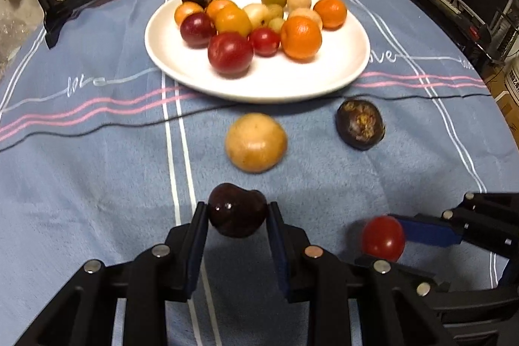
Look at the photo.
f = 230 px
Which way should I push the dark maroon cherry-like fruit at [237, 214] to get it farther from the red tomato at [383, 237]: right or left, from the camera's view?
left
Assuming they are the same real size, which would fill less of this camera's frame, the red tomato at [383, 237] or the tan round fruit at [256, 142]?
the tan round fruit
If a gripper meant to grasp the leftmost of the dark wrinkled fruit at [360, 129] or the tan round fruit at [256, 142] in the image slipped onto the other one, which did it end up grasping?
the dark wrinkled fruit
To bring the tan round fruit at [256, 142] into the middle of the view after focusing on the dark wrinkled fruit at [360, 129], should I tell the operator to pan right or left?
left
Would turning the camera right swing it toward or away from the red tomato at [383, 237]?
toward
